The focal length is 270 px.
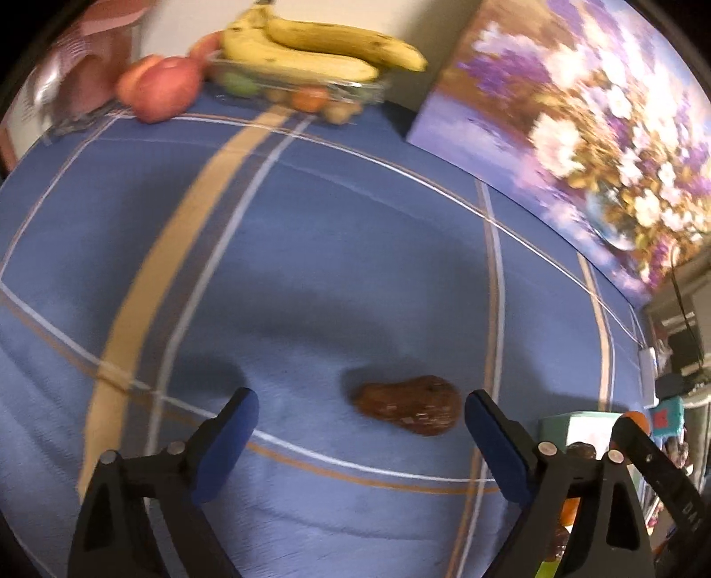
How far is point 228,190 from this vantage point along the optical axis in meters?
0.16

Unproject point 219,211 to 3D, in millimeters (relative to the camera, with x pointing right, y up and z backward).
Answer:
(-92, 66, -153)

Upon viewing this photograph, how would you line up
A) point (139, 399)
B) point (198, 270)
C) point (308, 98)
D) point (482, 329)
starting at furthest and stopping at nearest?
point (308, 98) > point (482, 329) > point (198, 270) > point (139, 399)

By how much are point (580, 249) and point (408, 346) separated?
351 mm

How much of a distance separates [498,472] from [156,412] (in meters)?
0.15

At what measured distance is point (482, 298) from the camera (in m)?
0.19

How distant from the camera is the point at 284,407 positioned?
12.8cm

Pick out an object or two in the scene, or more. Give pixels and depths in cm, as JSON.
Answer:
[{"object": "date", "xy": [408, 403], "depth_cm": 12.7}]

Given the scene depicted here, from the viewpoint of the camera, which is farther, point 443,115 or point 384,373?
point 443,115

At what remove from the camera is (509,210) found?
0.26 m

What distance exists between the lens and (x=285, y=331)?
14.2 cm

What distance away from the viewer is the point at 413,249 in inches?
7.44

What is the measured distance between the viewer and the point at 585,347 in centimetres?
22.6

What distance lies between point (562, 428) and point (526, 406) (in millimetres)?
37

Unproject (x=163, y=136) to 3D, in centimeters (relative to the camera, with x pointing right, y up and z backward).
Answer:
(-17.9, 16.0, -16.1)

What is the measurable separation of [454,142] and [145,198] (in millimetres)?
291

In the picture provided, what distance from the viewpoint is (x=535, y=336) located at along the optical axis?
20.2 centimetres

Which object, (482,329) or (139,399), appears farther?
(482,329)
